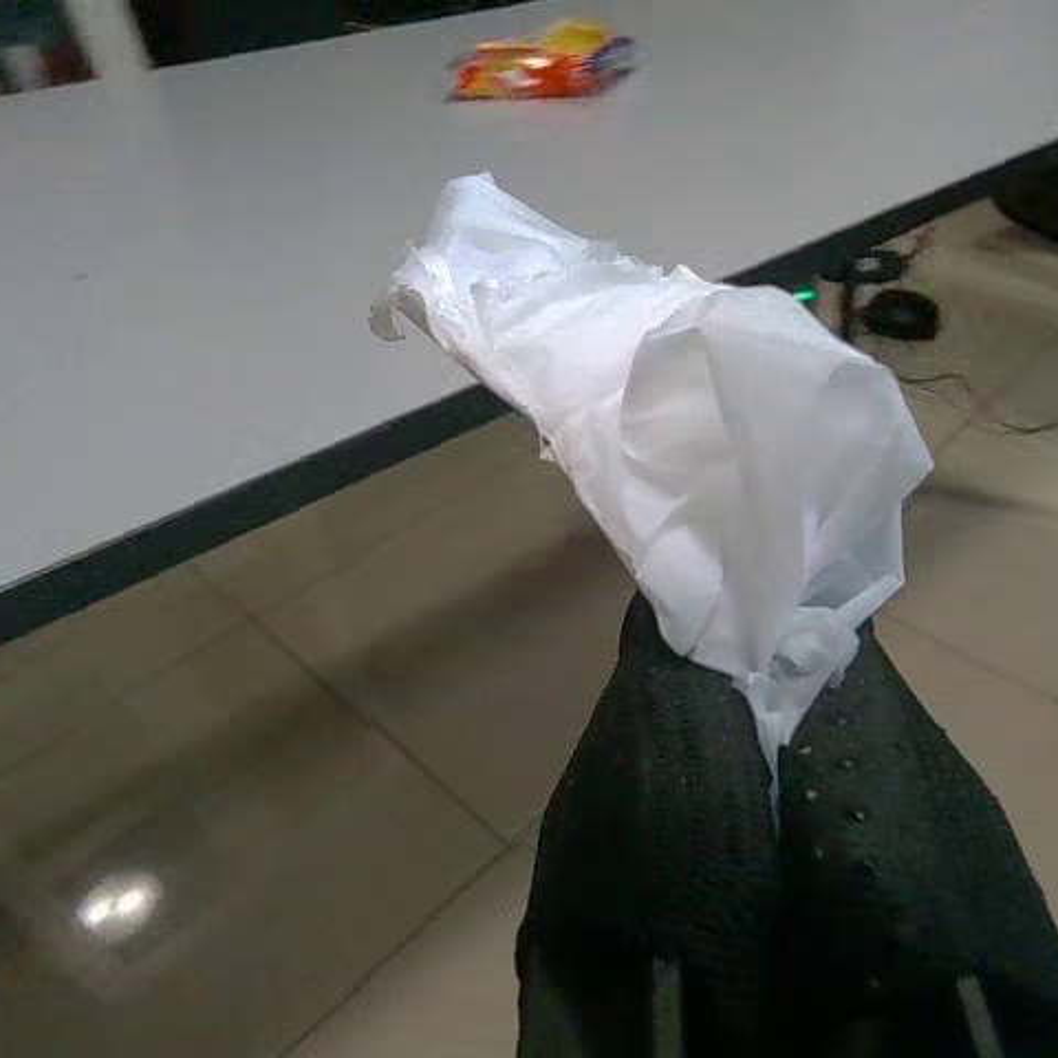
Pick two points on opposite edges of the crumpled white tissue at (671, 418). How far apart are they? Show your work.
Physical size ≈ 2.7 cm
Edge pixels: (580, 498), (801, 306)
Size in the image = √((801 − 580)² + (498 − 306)²) = 293 px
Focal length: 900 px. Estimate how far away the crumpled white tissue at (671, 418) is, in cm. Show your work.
Depth = focal length × physical size ÷ size in the image = 900 × 2.7 ÷ 293 = 8.3 cm
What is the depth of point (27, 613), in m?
0.262
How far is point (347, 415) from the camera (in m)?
0.316
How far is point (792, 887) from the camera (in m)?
0.061
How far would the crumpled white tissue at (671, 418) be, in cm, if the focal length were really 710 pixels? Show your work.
Depth = focal length × physical size ÷ size in the image = 710 × 2.7 ÷ 293 = 6.5 cm
